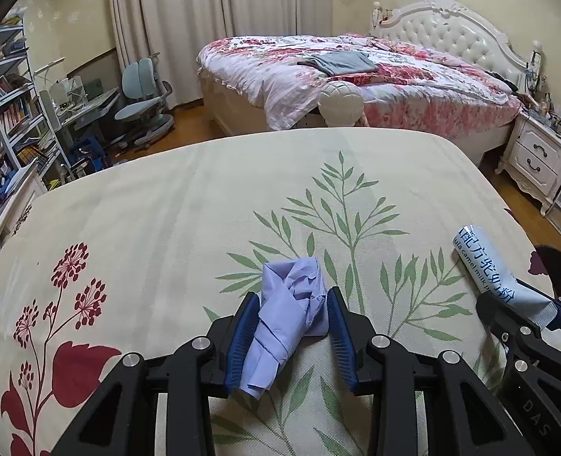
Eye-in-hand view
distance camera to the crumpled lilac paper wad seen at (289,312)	4 inches.
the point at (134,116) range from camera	63 inches.
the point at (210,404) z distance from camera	4 inches.
